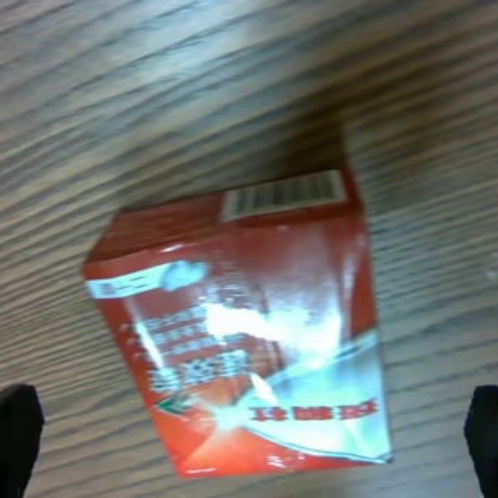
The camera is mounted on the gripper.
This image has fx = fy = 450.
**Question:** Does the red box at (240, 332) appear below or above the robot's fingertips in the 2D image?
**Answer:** above

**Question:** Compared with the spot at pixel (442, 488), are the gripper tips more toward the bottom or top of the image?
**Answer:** top

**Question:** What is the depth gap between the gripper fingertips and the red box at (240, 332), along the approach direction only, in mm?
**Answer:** 26

